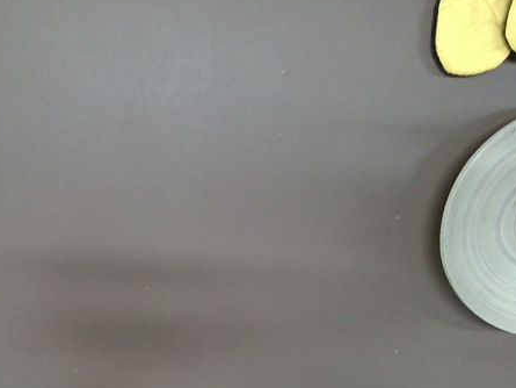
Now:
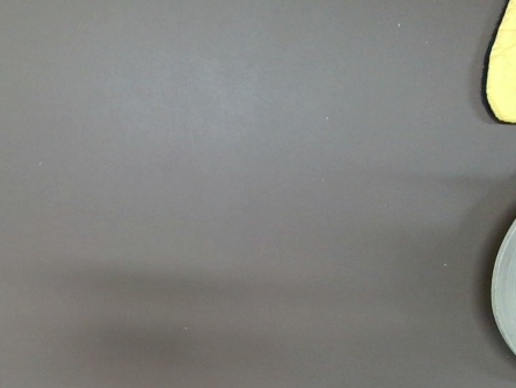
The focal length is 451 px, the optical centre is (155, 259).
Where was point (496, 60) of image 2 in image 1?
[445, 12]
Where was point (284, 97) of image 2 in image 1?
[241, 50]
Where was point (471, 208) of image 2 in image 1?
[422, 161]
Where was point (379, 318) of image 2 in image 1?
[337, 272]
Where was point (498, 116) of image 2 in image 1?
[446, 69]
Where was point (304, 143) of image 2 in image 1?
[261, 97]
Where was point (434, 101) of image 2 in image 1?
[386, 54]
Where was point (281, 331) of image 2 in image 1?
[242, 288]
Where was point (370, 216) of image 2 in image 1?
[327, 171]
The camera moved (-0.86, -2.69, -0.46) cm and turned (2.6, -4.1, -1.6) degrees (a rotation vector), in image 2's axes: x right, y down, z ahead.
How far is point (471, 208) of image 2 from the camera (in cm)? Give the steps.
Match in image 1: (422, 161)
Lens distortion: small
Without the rotation = (422, 161) rotated by (-2.6, 4.1, 1.6) degrees = (467, 186)
Parallax in y = 186 − 208 = -22 px
Pixels from centre = 186 − 259 = -73 px
Depth = (focal length × move down − pixels from centre × move ahead) / parallax = (451 × (-2.69) − (-73) × (-0.46)) / (-22) = (-1213.19 − 33.58) / (-22) = -1246.77 / (-22) = 56.7 cm
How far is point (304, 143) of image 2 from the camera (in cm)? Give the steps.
Match in image 1: (261, 97)
Lens distortion: small
Without the rotation = (261, 97) rotated by (-2.6, 4.1, 1.6) degrees = (298, 120)
Parallax in y = 120 − 143 = -23 px
Pixels from centre = 120 − 259 = -139 px
Depth = (focal length × move down − pixels from centre × move ahead) / parallax = (451 × (-2.69) − (-139) × (-0.46)) / (-23) = (-1213.19 − 63.94) / (-23) = -1277.13 / (-23) = 55.5 cm
